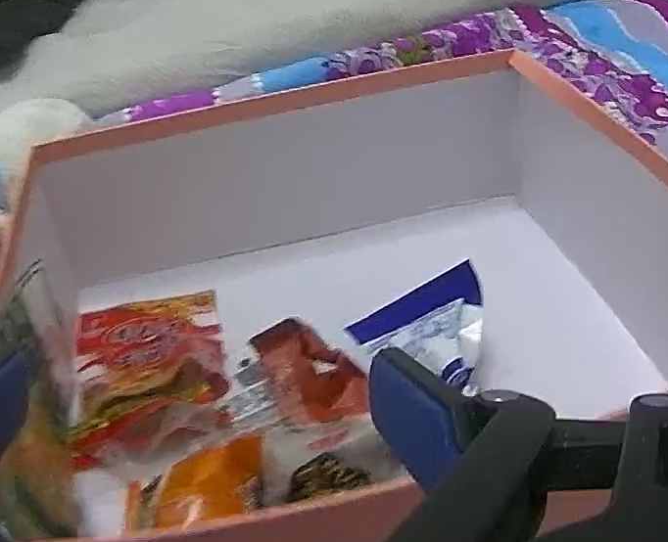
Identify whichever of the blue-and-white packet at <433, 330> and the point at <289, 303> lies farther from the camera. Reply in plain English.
Of the blue-and-white packet at <433, 330> and the point at <289, 303>, the one sitting further away is the point at <289, 303>.
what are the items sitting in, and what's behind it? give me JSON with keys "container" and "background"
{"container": "open box with a white interior and orange-pink rim", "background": "purple and blue patterned fabric and a pale fuzzy cloth"}
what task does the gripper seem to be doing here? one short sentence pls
It seems to be picking up packets from a box or putting them into it.
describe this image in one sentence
A black and blue gripper is over an open white-lined box holding several colorful packets, with patterned fabric behind it.
